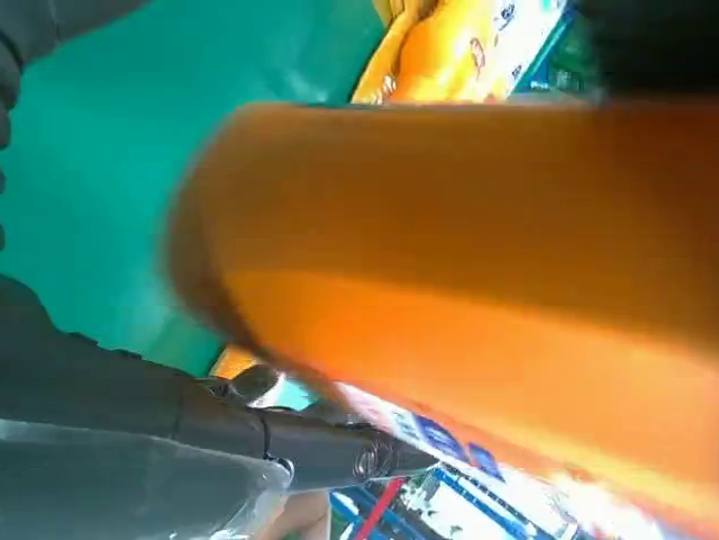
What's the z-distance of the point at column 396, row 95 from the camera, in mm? 446 mm
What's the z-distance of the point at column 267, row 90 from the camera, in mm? 340 mm
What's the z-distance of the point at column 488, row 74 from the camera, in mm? 495 mm
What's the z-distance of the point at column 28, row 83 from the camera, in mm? 211 mm
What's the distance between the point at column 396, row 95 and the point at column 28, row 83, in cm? 30.7 cm
